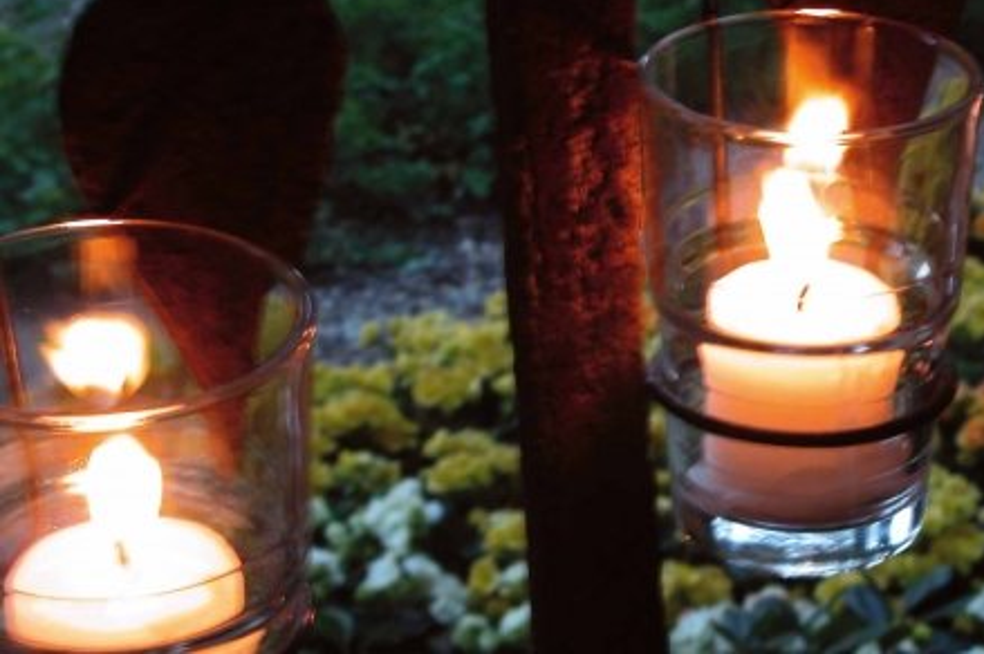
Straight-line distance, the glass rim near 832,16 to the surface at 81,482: 0.179 m.
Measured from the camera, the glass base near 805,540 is 0.671 m away.
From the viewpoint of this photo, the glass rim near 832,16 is 0.674 m away.
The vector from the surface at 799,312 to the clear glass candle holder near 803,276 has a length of 0.009 m.
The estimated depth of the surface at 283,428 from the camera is 0.630 m.
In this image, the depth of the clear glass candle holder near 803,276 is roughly 0.659 m.
